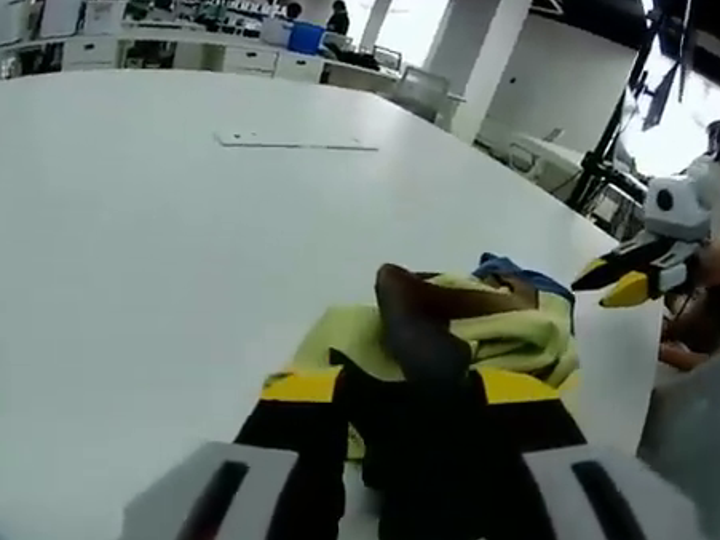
**Question:** Along the viewing direction, how far away is the spot at pixel (454,350)? A rough figure will do.
**Answer:** 6 inches

**Question:** Along the viewing direction, how far away is the spot at pixel (617,266)? A rough figure will do.
**Answer:** 10 inches

**Question:** Along the viewing direction, how far away is the spot at pixel (572,224)? A rough figure will do.
**Answer:** 24 inches

**Question:** Along the viewing direction, how far away is the spot at pixel (626,420)? A rough figure will do.
**Answer:** 8 inches

**Question:** Along the viewing direction, how far away is the spot at pixel (371,499)? A rough figure will do.
**Answer:** 6 inches

